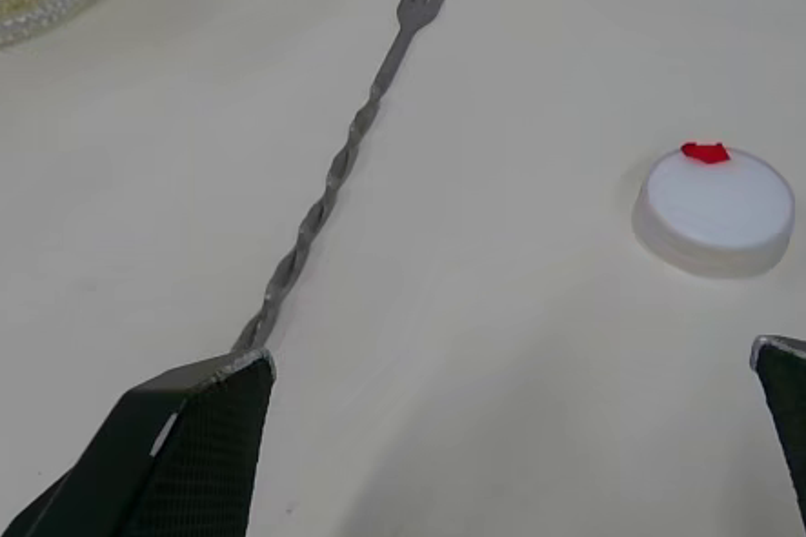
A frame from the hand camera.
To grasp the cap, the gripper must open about 3.8 centimeters.
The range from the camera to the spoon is 19.4 centimeters.
